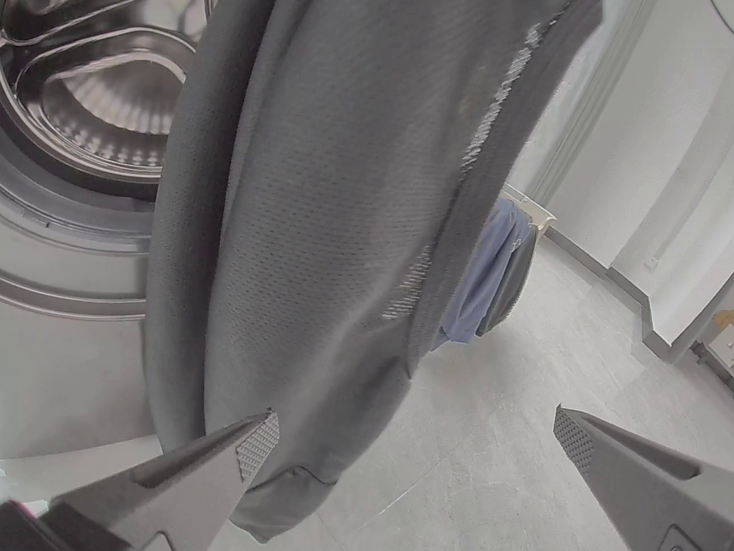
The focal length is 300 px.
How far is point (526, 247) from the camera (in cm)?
65.7
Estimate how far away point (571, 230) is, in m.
2.124
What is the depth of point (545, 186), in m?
1.955
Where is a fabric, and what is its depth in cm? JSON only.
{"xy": [507, 231], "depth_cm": 52.5}
